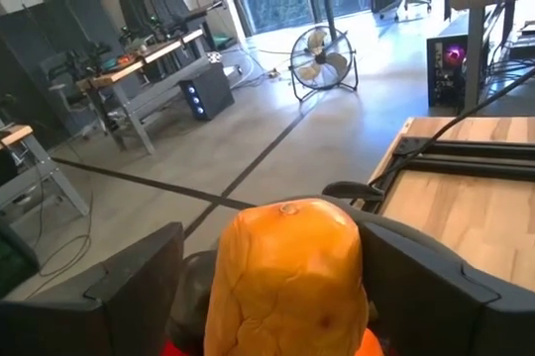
Q: What distance separates the yellow fruit seen at (289,302) from the camera? Roughly is fine.
A: 0.09 metres.
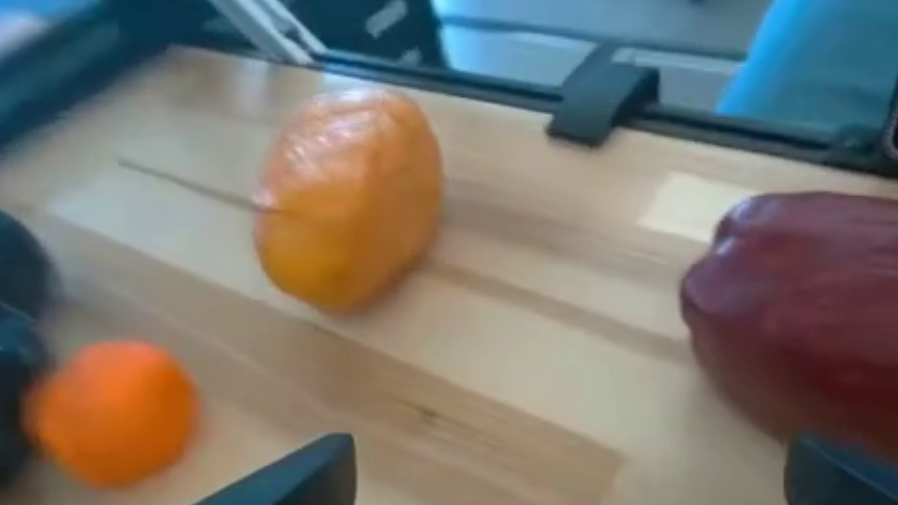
Q: What distance separates the larger orange fruit seen at (354,173) from the camera? Roughly is fine.
A: 0.21 metres.
